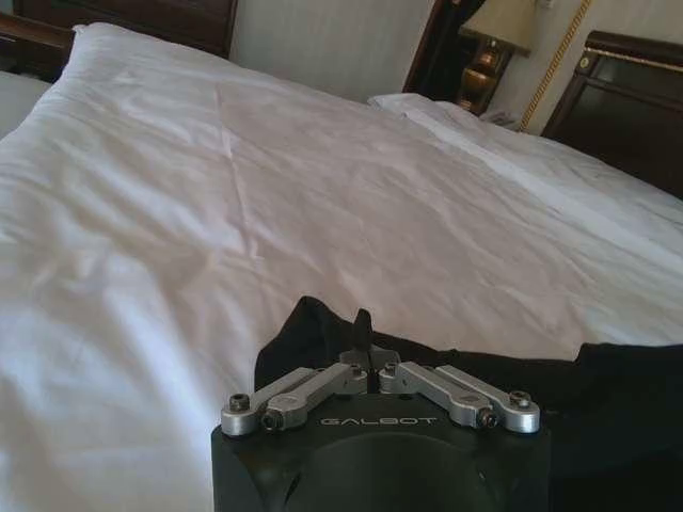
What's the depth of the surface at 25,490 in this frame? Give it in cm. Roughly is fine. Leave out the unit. 21
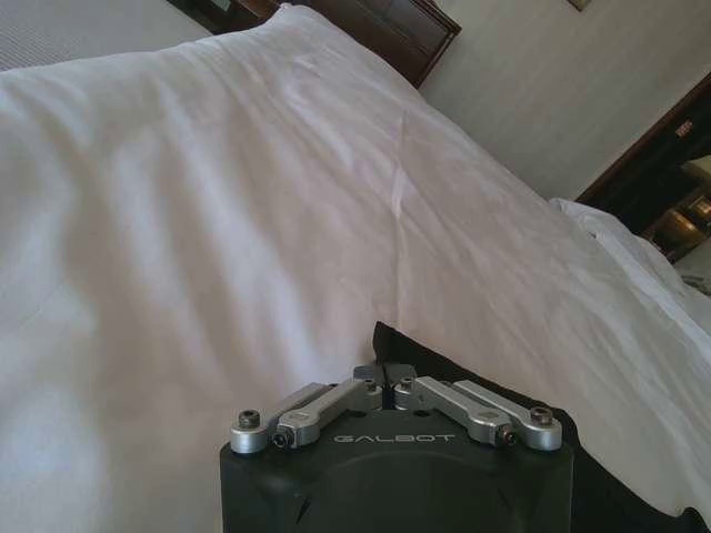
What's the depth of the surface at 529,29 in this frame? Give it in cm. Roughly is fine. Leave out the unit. 283
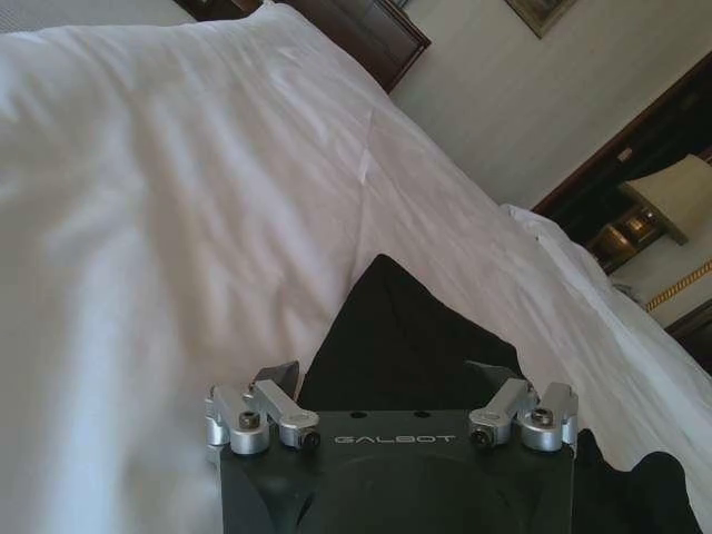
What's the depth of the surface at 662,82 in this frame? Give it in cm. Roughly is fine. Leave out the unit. 312
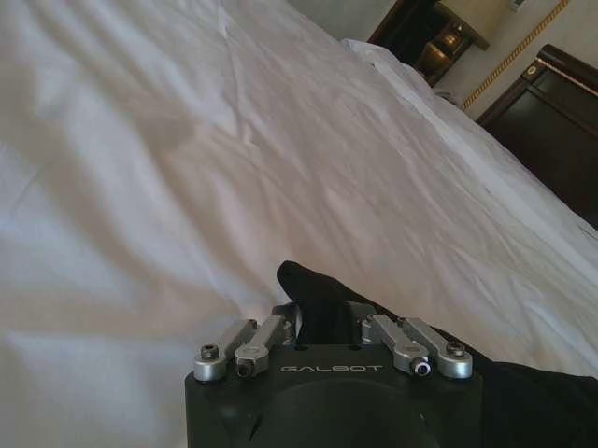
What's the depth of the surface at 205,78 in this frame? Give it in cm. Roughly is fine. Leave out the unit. 39
